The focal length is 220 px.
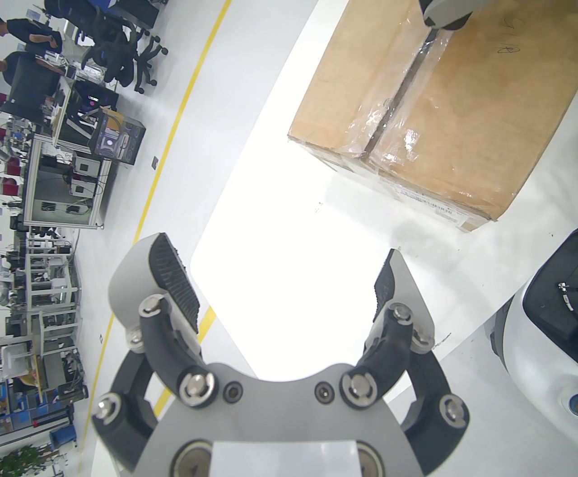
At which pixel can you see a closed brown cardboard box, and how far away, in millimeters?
[434,112], 186 millimeters

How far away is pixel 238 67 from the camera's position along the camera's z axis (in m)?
1.499

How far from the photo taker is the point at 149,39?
7.656ft

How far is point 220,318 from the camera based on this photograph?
602mm

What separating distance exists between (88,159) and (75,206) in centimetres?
73.3

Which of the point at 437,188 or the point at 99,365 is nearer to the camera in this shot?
the point at 437,188

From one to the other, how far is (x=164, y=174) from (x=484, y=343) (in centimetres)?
250.7

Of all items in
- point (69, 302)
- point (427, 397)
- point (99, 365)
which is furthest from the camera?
point (69, 302)

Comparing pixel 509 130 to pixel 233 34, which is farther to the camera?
pixel 233 34

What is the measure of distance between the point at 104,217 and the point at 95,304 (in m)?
1.371

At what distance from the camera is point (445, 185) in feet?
0.601

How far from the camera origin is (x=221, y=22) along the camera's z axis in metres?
1.641

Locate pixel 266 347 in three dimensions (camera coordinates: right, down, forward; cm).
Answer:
(-3.5, 25.0, 50.3)

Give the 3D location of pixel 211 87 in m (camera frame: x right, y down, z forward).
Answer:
(-0.562, -1.223, 1.678)

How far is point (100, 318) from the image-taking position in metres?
3.047

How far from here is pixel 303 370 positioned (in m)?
0.444

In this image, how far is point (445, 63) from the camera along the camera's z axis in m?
0.180

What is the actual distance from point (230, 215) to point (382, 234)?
0.388 metres
